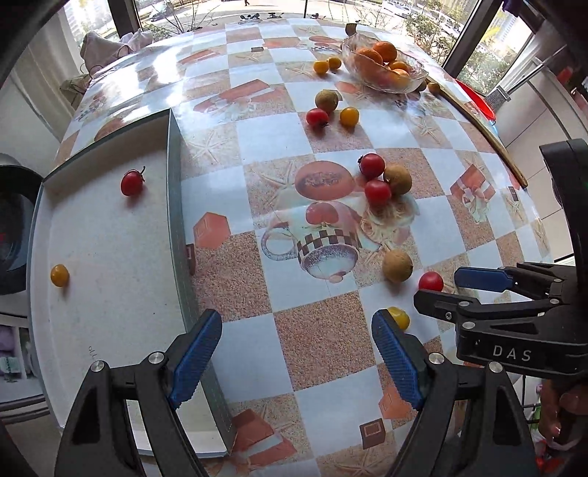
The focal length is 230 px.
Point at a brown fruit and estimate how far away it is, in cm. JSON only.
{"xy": [397, 267], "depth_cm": 15.5}
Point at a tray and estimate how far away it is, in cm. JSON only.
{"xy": [127, 300], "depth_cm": 14.4}
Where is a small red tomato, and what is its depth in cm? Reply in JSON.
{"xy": [372, 164], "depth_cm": 18.1}
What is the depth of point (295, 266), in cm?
16.9
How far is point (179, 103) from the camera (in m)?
0.211
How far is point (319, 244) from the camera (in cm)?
17.5
